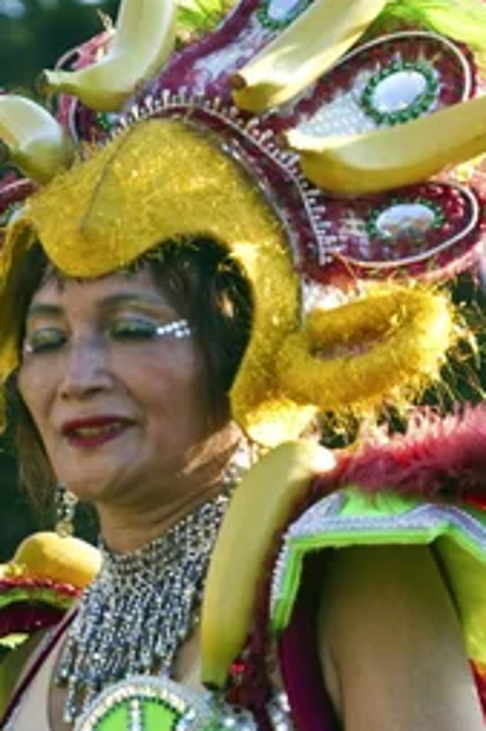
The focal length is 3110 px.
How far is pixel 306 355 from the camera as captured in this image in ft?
10.8

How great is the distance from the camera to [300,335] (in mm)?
3310

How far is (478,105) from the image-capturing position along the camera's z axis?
10.9ft

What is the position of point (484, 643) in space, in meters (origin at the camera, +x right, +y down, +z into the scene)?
(0.25, 0.29, 3.23)

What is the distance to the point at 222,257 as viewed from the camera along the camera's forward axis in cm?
336

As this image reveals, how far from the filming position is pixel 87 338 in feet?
10.9

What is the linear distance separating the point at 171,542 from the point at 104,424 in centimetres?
17

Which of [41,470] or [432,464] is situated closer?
[432,464]

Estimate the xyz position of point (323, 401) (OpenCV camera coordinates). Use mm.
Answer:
(85, 38, 3271)

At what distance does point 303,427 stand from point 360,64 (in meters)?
0.41

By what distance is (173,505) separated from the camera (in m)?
3.38

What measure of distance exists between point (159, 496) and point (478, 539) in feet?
1.58

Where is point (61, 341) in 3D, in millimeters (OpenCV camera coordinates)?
(-197, -27, 3381)

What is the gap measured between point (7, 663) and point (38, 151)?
0.61 meters

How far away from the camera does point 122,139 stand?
136 inches

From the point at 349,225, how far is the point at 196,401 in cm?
25

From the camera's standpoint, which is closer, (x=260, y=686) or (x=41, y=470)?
(x=260, y=686)

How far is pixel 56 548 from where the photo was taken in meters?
3.78

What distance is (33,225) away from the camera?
349 cm

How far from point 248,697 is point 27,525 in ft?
65.2
